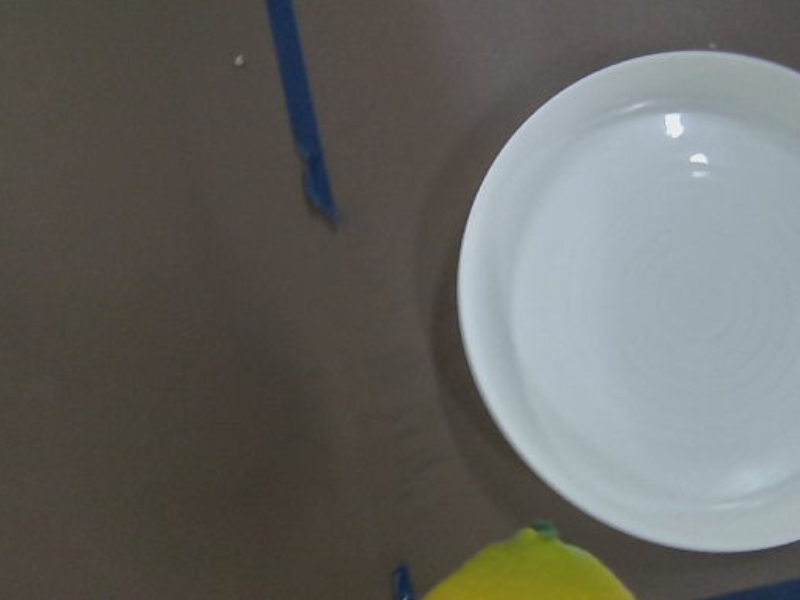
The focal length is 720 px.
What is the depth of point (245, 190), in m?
0.272
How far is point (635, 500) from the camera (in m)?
0.273
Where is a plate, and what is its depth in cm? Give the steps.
Position in the image: (706, 271)
Edges: (707, 51), (707, 549)
Size in the image = 549 − 51 = 498 px
Real size ≈ 19.3 cm
Distance from the camera = focal length × real size ÷ size in the image = 720 × 19.3 ÷ 498 = 27.9 cm
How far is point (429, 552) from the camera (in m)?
0.270
